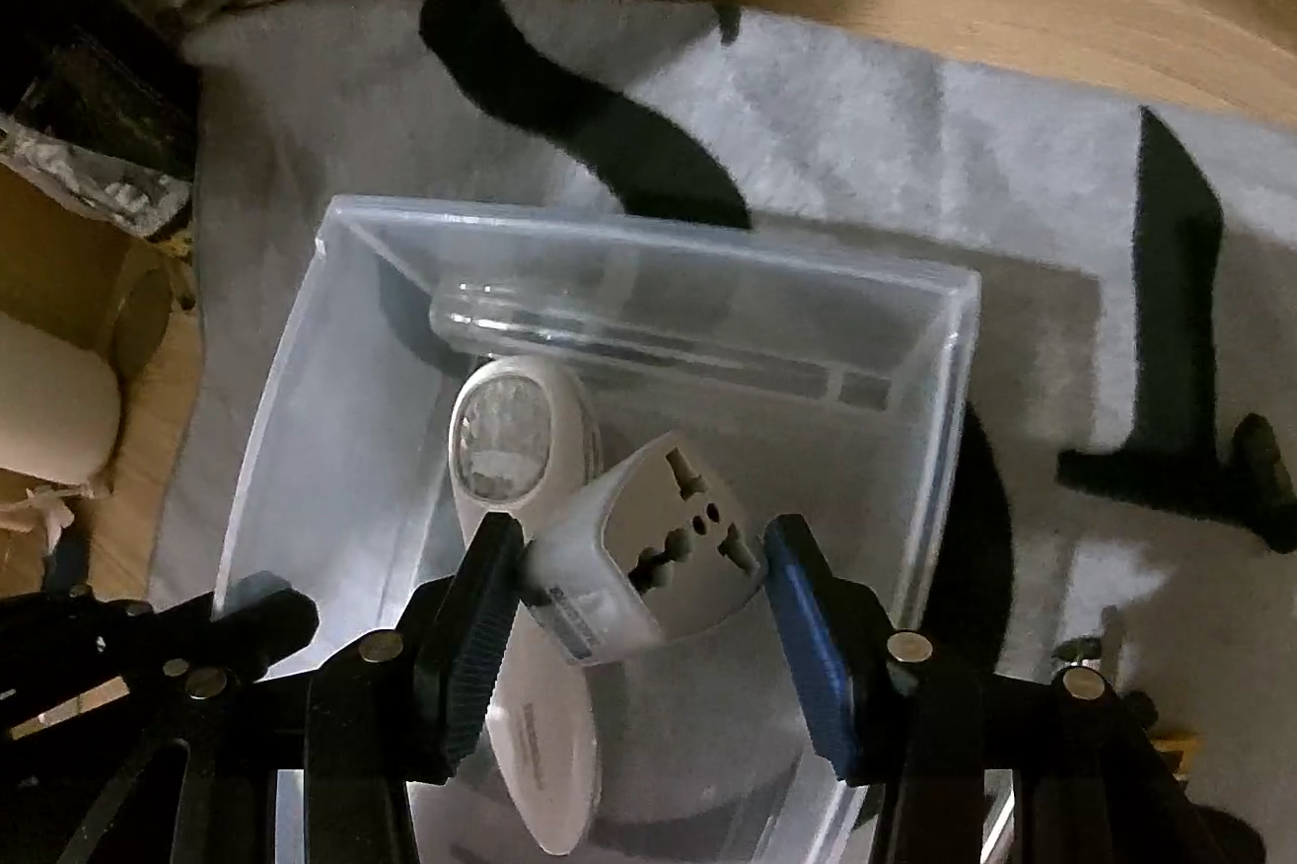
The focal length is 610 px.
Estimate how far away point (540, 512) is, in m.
0.149
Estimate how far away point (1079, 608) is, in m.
0.139
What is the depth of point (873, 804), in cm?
13.8
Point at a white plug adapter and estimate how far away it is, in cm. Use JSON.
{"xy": [646, 558], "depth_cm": 9.8}
